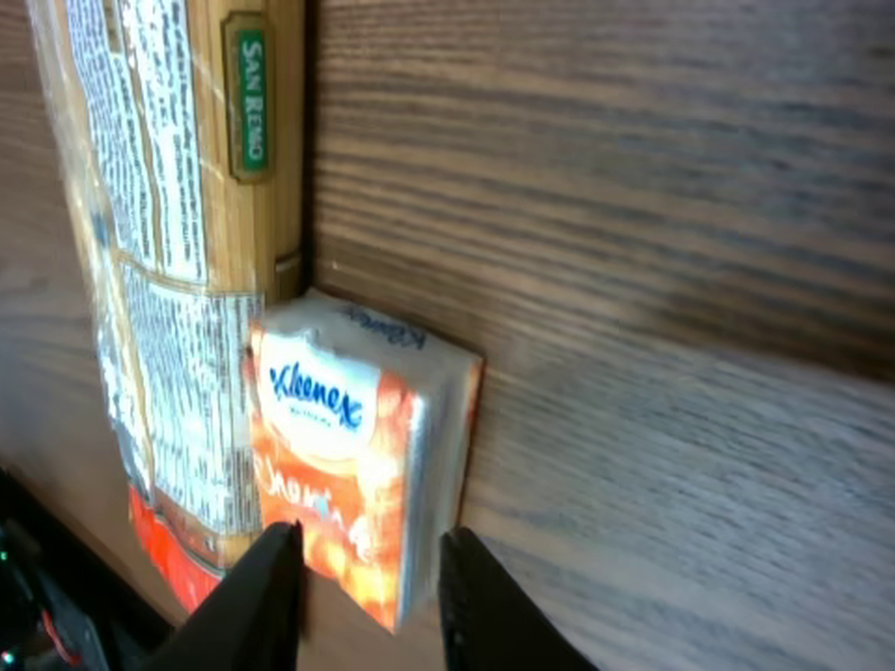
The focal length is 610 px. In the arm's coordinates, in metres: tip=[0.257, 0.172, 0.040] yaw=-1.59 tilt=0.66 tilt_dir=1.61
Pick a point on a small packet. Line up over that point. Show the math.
Small packet: pixel (366, 388)
Going straight down, the gripper lands at: (522, 408)
Gap right in the picture ~ -0.024 m
Gap up in the picture ~ 0.008 m
Picture right, in the arm's axes = (cos(yaw), sin(yaw)) = (cos(-1.59), sin(-1.59)) = (-0.019, -1.000)
Picture up, in the arm's axes = (-sin(yaw), cos(yaw)) = (1.000, -0.019)
Move = gap right * picture right + gap up * picture up = -0.024 * (-0.019, -1.000) + 0.008 * (1.000, -0.019) = (0.008, 0.024) m
New position = tip + move = (0.257, 0.172) + (0.008, 0.024) = (0.265, 0.196) m
Distance to move = sqrt(0.008**2 + 0.024**2) = 0.025 m
Lined up already (within 0.02 m)? 0.025 >= 0.02, so no
